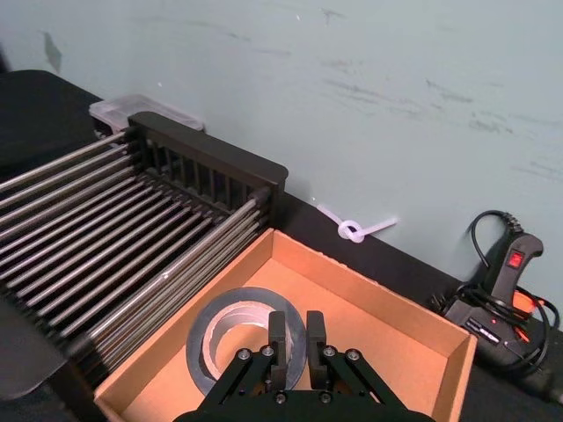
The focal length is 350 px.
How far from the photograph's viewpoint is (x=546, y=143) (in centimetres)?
25.9

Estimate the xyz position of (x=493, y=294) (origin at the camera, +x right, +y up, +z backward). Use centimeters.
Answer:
(17.0, -6.4, -27.9)

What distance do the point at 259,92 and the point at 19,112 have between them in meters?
0.47

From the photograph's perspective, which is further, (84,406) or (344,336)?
(344,336)

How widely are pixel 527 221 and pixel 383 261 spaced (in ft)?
0.46

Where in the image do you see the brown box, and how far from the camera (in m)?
(388, 334), 0.313 m

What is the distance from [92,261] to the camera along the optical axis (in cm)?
33.7

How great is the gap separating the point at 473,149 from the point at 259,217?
0.664 ft

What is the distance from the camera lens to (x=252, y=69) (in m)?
0.40

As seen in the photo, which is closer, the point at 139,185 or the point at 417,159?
the point at 417,159

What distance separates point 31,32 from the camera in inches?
28.19

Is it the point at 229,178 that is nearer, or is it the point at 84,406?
the point at 84,406

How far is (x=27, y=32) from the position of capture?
2.379 ft

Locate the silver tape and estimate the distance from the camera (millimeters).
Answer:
[231, 339], 299 millimeters

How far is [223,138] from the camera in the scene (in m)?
0.49

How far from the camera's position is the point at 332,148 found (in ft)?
1.26

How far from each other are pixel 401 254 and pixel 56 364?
12.99 inches

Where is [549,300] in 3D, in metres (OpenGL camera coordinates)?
(0.246, -0.078, -0.317)

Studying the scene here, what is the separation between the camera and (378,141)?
0.35 meters
